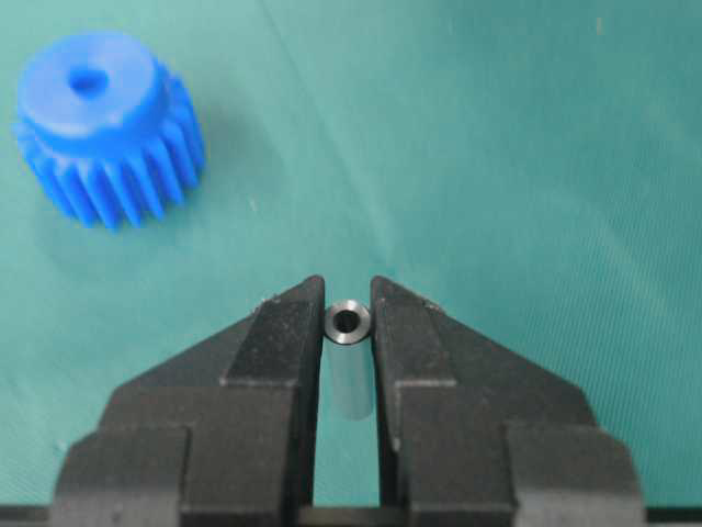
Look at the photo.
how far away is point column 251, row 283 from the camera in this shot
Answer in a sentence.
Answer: I'd say 0.258m.
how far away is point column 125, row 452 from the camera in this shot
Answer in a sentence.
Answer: I'd say 0.080m.
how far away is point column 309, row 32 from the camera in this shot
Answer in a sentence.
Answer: I'd say 0.329m.
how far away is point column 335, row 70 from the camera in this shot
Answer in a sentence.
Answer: I'd say 0.315m.
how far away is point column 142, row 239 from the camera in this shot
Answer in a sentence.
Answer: I'd say 0.270m.
